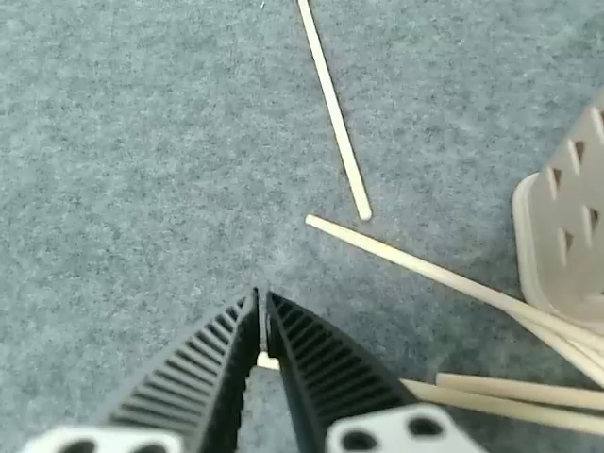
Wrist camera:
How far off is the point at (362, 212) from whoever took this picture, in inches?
approx. 7 in
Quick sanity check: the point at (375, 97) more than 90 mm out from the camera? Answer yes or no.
yes
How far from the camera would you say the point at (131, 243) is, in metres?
approx. 0.20 m
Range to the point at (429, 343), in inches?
approx. 6 in
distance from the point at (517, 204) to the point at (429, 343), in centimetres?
approx. 7 cm
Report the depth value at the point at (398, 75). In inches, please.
approx. 9 in
